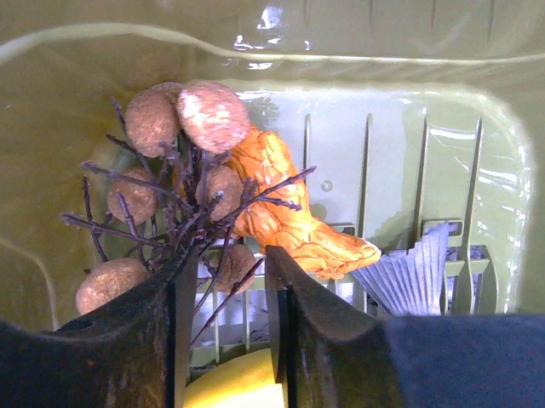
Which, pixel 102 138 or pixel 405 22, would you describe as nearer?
pixel 102 138

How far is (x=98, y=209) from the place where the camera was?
0.163 meters

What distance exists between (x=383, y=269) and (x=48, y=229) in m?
0.155

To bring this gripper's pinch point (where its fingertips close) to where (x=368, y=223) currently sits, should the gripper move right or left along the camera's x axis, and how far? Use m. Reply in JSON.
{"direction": "right", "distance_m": 0.068}

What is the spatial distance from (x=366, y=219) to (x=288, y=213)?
6.2 centimetres

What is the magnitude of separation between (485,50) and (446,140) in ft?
0.157

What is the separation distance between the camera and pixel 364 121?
18.9 centimetres

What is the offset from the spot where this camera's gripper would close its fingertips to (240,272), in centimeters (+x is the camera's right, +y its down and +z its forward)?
(0.2, 1.1, 1.5)

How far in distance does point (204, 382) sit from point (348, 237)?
0.101 meters

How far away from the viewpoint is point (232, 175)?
14.7 cm

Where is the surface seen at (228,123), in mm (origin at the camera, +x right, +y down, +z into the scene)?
(-15, -27, 123)

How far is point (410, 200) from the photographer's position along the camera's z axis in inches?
8.03

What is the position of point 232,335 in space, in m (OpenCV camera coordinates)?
(-0.022, 0.071, 0.197)

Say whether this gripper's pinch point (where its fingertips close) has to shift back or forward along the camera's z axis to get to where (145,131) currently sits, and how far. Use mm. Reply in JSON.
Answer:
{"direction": "back", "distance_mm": 18}

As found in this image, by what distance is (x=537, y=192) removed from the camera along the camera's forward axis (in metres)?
0.213

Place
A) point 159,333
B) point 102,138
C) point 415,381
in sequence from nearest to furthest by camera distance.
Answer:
point 415,381
point 159,333
point 102,138

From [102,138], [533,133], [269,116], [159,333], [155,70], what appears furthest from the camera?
[533,133]

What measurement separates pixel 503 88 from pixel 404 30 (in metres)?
0.057

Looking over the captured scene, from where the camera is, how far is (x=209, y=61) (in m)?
0.144

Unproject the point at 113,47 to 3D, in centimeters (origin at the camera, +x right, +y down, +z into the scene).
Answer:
(-3.9, -3.9, 8.8)

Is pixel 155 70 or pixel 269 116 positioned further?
pixel 269 116

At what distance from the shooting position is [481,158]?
0.207 m

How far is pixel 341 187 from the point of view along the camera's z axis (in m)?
0.194

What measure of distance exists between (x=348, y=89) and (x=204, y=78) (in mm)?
70

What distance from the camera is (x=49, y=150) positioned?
0.366 ft

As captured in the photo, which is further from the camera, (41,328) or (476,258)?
(476,258)

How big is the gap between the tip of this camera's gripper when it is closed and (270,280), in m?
0.023
